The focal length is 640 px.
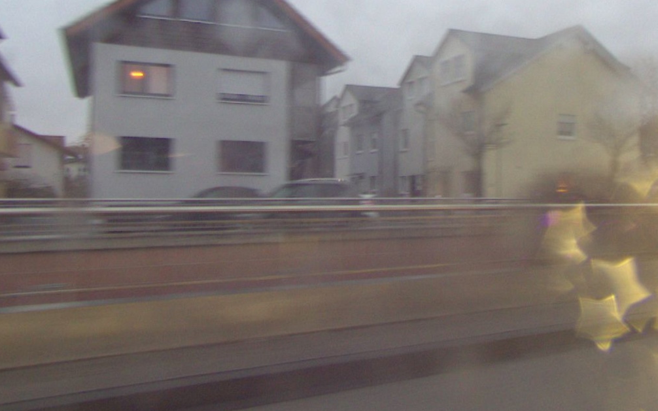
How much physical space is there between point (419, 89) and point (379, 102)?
12.3ft

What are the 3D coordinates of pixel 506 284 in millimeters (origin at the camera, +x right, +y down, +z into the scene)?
(1845, 785, 6617)

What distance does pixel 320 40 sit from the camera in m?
26.2

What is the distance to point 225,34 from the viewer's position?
83.3 ft

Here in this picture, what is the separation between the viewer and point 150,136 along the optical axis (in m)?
24.8

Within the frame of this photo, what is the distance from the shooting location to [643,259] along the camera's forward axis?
7735mm

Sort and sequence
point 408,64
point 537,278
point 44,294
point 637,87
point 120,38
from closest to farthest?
point 537,278 < point 44,294 < point 120,38 < point 637,87 < point 408,64

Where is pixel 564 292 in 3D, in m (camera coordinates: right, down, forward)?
(2.56, 0.90, 6.91)

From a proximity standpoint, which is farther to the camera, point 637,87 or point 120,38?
point 637,87

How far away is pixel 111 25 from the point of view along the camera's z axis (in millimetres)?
23867

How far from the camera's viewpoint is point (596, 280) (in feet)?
23.6

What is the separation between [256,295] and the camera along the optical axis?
14310 millimetres

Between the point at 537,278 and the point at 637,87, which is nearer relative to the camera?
the point at 537,278

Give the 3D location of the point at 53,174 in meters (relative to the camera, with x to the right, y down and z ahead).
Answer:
(-22.38, -2.52, 53.80)

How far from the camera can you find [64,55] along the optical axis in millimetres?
28249

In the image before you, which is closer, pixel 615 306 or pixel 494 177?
pixel 615 306

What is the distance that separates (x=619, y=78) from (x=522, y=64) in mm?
6472

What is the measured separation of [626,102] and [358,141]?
17.8 metres

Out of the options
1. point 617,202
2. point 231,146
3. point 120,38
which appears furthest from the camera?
point 231,146

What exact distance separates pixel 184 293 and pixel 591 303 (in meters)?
8.98

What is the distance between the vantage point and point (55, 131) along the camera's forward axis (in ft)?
193

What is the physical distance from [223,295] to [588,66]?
25626mm

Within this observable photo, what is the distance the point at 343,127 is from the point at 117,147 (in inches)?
1094
